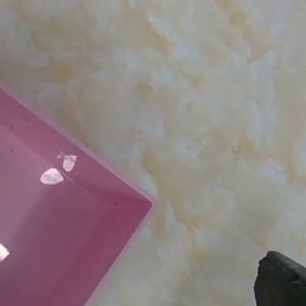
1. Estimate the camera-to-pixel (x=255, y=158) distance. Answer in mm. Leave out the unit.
346
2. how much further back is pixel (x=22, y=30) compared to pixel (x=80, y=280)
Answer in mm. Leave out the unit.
45
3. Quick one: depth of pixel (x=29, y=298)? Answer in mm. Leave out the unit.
283
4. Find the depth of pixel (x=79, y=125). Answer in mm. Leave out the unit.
308
